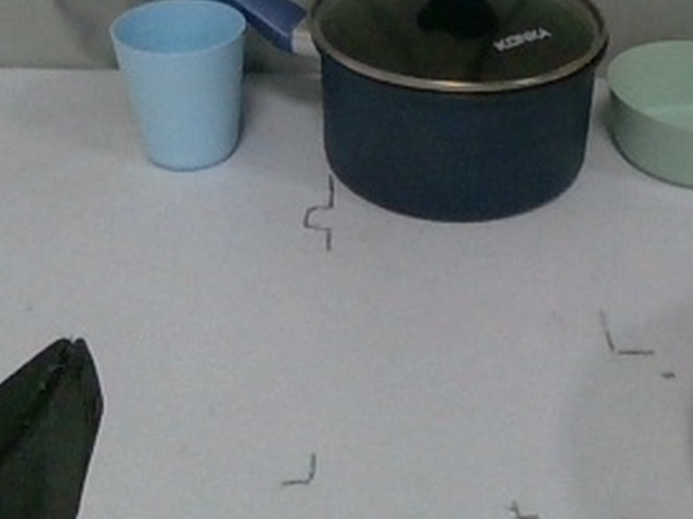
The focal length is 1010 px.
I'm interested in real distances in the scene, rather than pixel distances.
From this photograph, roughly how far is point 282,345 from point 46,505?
0.397m

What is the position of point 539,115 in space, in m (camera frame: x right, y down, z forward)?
(0.102, -0.076, 0.525)

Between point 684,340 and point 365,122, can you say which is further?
point 365,122

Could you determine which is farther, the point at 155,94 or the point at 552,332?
the point at 155,94

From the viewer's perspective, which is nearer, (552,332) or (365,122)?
(552,332)

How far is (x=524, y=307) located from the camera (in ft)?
1.671

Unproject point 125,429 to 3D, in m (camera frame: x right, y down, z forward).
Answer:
(-0.094, 0.071, 0.448)

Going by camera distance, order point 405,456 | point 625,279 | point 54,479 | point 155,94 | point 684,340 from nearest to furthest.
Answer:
point 54,479, point 405,456, point 684,340, point 625,279, point 155,94

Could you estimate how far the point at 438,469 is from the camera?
42.6 cm

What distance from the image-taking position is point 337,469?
1.403 feet

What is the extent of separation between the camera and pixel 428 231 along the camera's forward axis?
56.4cm

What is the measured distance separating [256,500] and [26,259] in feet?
0.682

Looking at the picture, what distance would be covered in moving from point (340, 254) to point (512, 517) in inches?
7.35

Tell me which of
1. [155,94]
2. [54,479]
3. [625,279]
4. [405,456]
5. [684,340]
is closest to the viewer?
[54,479]

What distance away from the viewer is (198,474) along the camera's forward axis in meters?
0.427

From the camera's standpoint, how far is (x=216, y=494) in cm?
41.8

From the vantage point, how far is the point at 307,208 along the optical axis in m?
0.582

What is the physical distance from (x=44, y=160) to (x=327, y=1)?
199mm

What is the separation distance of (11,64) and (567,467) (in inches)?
18.82

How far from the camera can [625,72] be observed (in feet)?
2.079

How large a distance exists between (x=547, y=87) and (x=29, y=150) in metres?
0.323

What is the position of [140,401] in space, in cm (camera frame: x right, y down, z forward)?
(-9.1, 6.2, 46.2)

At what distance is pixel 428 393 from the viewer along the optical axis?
461mm
